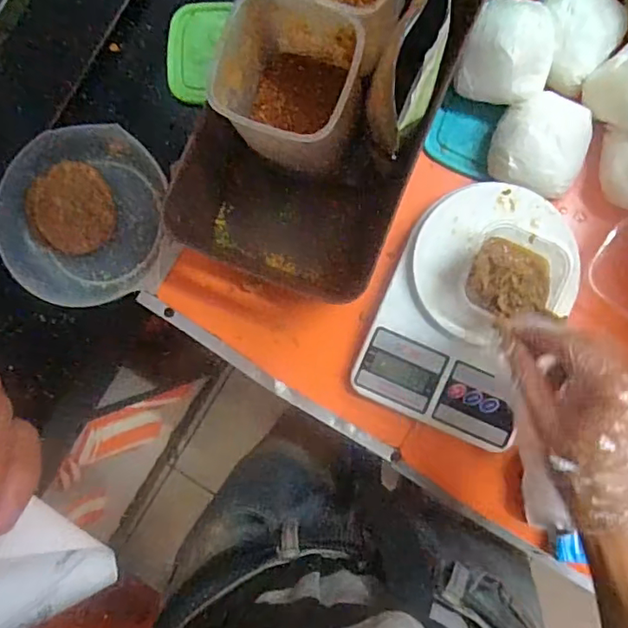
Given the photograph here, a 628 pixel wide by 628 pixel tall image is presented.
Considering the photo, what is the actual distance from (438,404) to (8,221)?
41.6cm

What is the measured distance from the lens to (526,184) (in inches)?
18.46

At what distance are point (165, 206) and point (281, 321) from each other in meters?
0.15

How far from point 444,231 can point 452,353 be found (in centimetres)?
10.6

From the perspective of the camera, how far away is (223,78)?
387mm

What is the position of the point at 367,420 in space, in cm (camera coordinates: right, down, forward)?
(5.0, 9.8, 52.3)

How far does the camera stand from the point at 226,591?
1.195 ft

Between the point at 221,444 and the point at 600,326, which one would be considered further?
the point at 221,444

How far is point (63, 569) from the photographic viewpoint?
250mm

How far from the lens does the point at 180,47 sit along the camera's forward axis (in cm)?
52.3

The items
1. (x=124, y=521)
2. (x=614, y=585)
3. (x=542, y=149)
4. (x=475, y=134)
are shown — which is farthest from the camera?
(x=124, y=521)

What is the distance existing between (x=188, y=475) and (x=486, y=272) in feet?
3.61

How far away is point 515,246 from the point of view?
463 mm

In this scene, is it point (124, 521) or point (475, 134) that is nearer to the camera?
point (475, 134)

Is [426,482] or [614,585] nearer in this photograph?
[614,585]

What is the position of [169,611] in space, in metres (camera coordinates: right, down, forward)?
(-0.093, 0.191, 0.376)

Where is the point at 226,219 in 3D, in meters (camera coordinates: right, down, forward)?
(-0.081, -0.088, 0.527)

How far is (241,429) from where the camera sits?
1.40m

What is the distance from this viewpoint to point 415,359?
1.627 feet

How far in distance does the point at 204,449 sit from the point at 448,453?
3.175 ft

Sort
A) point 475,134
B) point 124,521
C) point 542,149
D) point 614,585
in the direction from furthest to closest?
point 124,521
point 475,134
point 542,149
point 614,585

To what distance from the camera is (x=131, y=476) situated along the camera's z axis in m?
1.25

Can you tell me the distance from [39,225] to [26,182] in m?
0.04
